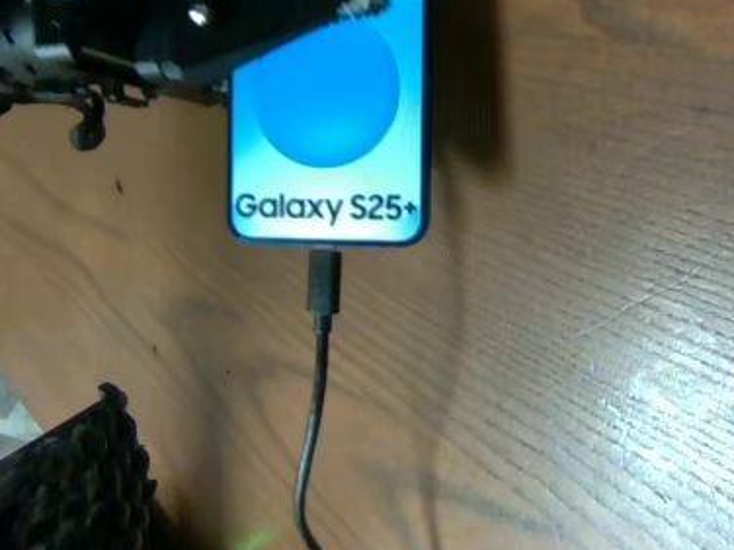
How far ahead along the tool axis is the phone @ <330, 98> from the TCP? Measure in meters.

The phone @ <330, 98> is 0.148 m ahead.

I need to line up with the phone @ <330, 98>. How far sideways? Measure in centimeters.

Best guess: 3.7 cm left.

